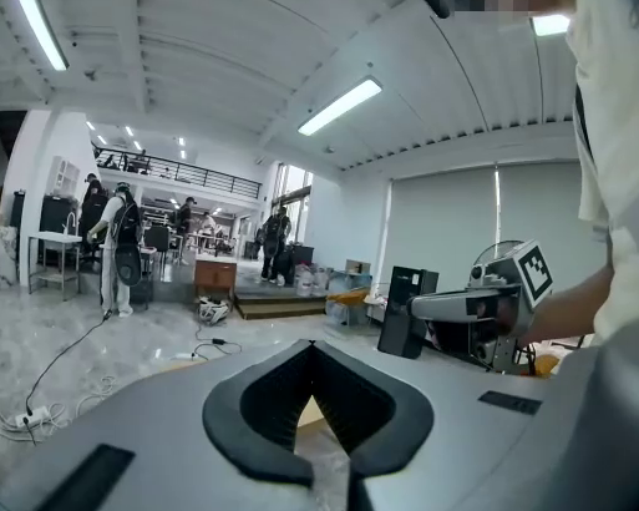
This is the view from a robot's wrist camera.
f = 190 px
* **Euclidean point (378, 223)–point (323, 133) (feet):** 6
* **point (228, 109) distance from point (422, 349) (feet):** 14
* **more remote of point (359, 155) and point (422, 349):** point (359, 155)
